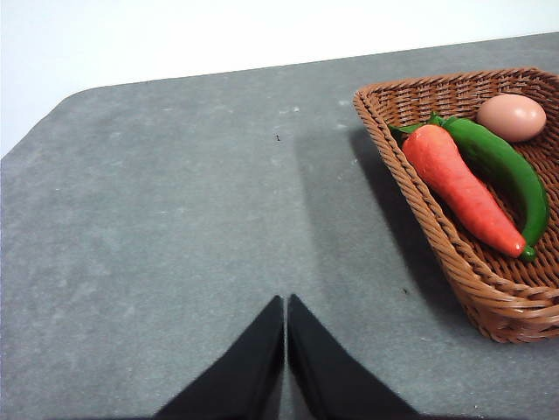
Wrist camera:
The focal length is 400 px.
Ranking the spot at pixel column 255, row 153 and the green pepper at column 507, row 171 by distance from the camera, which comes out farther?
the spot at pixel column 255, row 153
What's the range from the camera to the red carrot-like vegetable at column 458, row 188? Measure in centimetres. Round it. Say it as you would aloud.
twenty-nine centimetres
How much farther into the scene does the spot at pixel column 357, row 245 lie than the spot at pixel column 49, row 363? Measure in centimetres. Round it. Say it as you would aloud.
six centimetres
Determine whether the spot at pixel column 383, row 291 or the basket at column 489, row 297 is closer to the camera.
the basket at column 489, row 297
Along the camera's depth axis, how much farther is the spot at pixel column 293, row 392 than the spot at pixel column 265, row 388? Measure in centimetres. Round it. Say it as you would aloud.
thirteen centimetres
